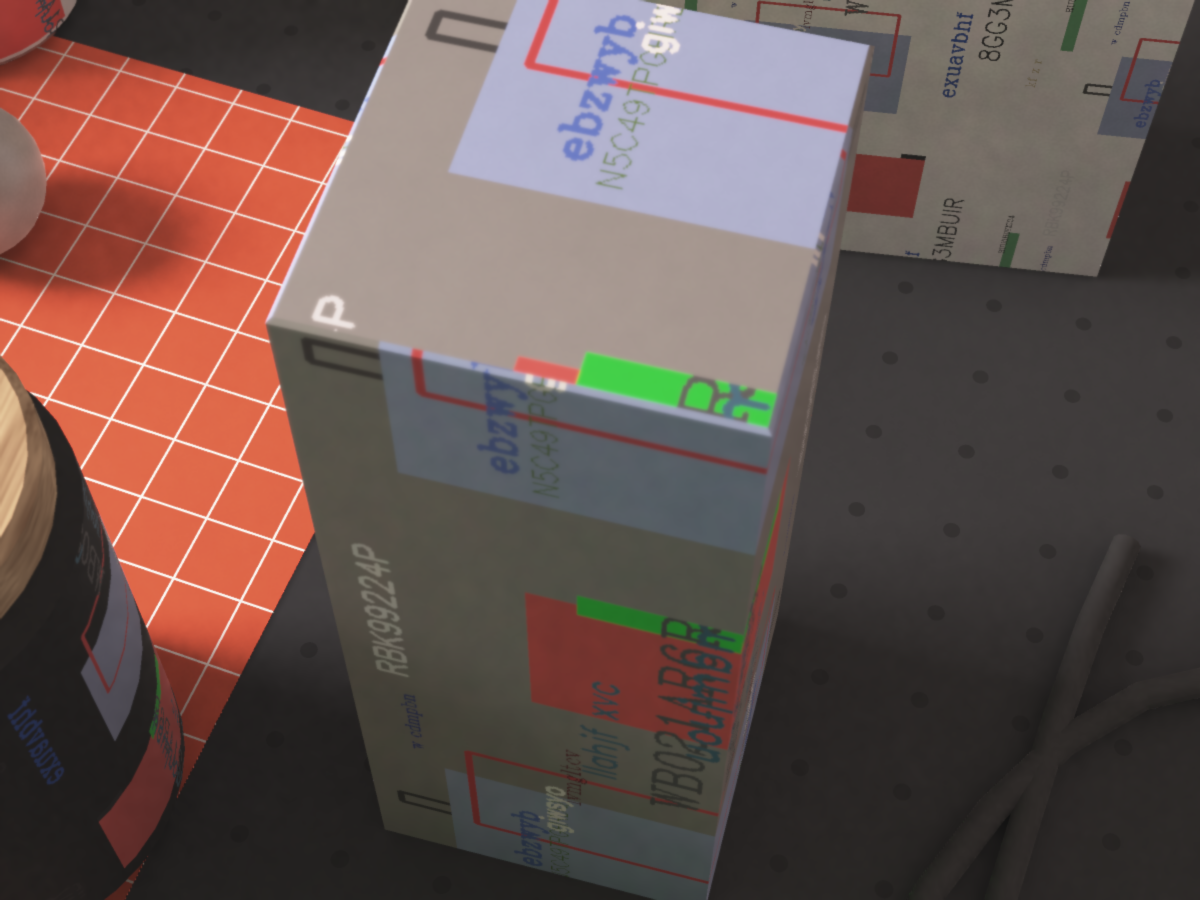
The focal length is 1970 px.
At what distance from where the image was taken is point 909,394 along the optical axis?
50.1cm

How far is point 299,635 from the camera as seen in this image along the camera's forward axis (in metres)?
0.463

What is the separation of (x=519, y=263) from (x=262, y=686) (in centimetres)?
20.4

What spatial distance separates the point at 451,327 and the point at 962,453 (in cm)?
24.4

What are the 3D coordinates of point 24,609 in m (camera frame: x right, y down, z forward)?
(-0.099, 0.028, 0.339)

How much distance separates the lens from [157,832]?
0.427 meters

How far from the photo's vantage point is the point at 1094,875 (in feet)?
1.418

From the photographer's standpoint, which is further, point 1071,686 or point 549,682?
point 1071,686

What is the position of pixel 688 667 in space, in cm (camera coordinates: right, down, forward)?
(1.5, 3.7, 33.1)

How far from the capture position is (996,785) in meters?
0.438

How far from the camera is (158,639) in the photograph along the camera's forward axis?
46.2cm

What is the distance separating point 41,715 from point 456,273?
0.133 metres

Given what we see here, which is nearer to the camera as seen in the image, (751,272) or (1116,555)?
(751,272)

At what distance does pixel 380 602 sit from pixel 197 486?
157 mm

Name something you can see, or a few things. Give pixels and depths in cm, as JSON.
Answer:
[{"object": "box", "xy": [568, 413], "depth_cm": 27.5}]

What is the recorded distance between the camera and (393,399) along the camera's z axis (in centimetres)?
28.4

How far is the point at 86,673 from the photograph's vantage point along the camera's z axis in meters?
0.365

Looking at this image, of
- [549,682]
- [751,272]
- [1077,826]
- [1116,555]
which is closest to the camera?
[751,272]
